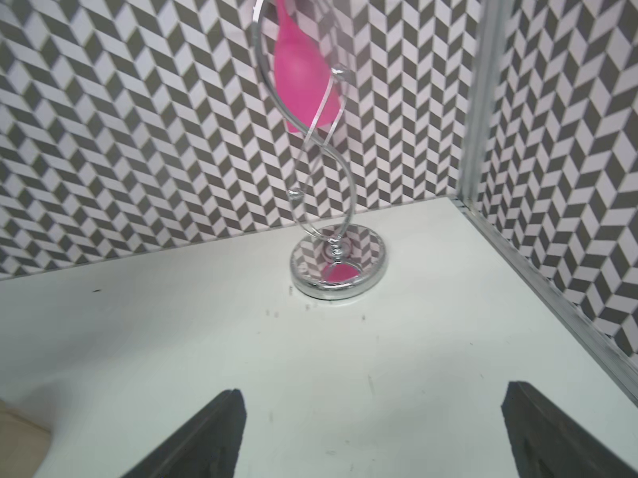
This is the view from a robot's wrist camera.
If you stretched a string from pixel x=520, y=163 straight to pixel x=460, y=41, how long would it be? 8.0 inches
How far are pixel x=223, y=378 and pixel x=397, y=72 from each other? 18.6 inches
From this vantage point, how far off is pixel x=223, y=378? 11.8 inches
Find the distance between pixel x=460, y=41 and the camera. 16.0 inches
